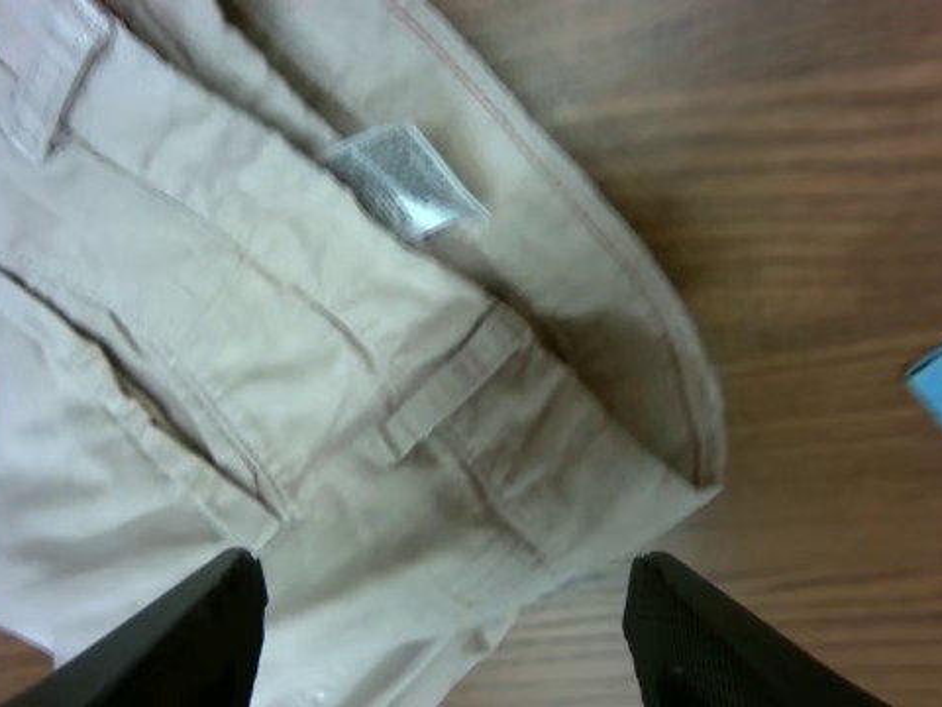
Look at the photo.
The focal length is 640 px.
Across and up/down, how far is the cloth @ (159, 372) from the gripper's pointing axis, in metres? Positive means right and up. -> -0.104, -0.032
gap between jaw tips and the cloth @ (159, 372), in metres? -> 0.173
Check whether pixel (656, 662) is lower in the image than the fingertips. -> yes
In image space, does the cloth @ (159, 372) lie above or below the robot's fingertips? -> above
